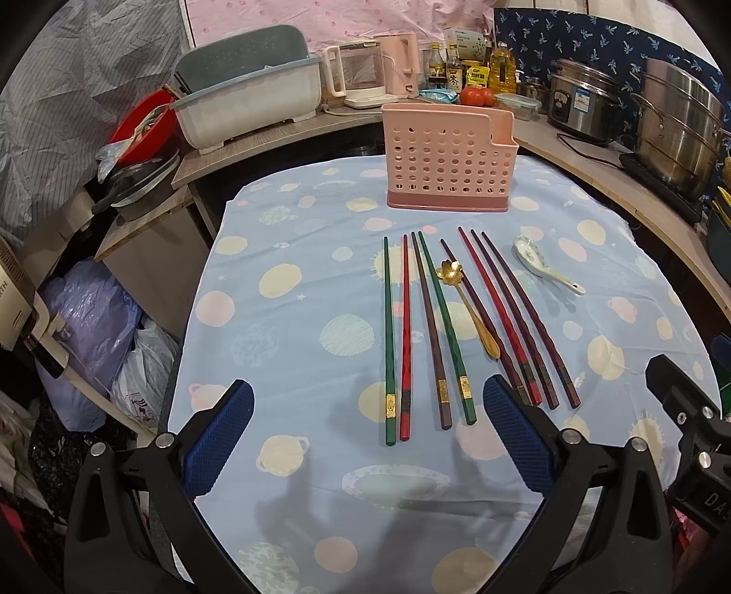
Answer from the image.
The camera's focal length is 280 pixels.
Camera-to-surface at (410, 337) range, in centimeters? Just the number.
24.6

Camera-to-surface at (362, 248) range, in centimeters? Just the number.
33.5

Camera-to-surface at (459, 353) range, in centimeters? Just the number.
22.6

